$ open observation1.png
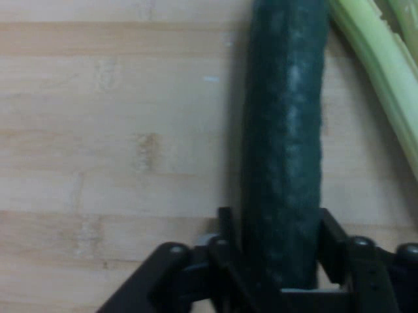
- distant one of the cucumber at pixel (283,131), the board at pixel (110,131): The board
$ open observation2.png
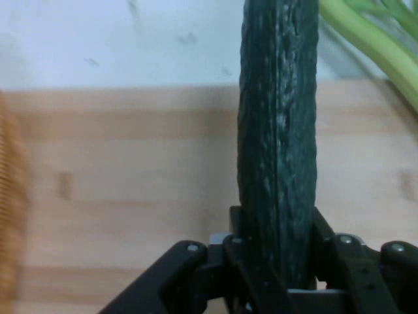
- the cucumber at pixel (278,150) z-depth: 14.9 cm
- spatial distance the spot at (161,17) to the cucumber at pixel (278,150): 23.6 cm
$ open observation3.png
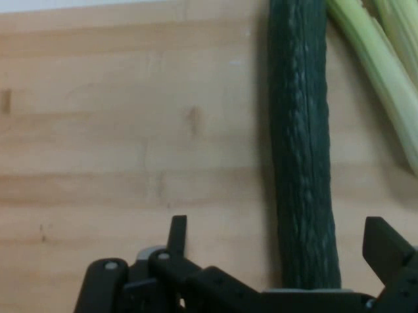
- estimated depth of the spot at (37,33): 32.7 cm
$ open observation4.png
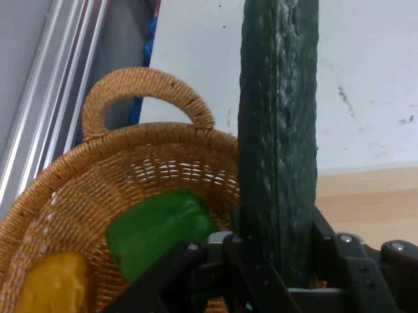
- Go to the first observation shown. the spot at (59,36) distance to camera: 24.0 cm
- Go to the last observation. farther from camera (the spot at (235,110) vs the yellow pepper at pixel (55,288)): The spot at (235,110)
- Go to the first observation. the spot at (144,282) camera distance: 11.1 cm
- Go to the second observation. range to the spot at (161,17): 34.2 cm
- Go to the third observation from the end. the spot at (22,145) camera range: 30.8 cm
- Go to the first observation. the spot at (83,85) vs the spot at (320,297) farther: The spot at (83,85)
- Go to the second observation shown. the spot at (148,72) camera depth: 32.9 cm
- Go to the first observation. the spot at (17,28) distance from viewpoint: 24.3 cm
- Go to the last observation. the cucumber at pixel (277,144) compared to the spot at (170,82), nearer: The cucumber at pixel (277,144)
